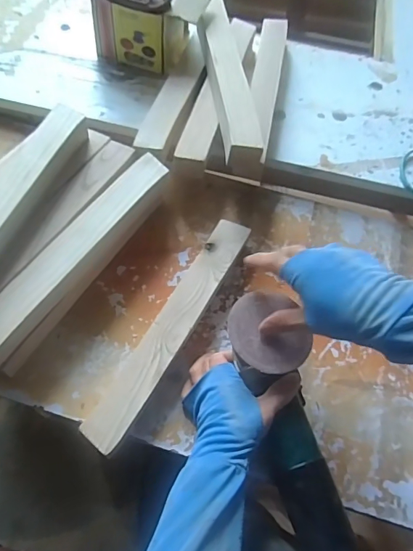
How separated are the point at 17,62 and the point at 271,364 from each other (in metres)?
0.681

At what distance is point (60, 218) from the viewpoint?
1.802ft

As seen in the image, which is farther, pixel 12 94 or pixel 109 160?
pixel 12 94

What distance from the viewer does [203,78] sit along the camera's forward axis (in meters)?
0.708

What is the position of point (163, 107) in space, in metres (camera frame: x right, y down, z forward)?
(-0.067, -0.257, 0.662)

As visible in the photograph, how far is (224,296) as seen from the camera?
61.5 centimetres

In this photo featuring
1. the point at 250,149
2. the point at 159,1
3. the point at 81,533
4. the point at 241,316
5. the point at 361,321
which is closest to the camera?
the point at 361,321

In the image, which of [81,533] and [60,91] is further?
[81,533]

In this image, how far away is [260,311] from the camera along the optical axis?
0.483 metres

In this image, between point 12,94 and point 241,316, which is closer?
point 241,316

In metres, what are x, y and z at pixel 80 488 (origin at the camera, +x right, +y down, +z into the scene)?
(-0.337, 0.573, 1.098)

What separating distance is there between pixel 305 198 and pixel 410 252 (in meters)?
0.182

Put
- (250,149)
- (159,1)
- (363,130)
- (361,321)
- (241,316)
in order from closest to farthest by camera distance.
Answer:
(361,321), (241,316), (250,149), (159,1), (363,130)

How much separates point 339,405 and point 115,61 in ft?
2.215

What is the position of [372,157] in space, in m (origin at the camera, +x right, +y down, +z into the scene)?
(0.269, -0.190, 0.721)

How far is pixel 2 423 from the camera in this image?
116.1cm

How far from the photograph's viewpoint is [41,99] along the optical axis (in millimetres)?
709

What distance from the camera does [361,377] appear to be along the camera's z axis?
1.897 ft

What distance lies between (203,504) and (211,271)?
0.297 metres

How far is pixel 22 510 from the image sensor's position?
1071 millimetres

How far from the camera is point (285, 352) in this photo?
0.467 meters

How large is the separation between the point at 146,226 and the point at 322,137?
13.08 inches

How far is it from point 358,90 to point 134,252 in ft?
1.694
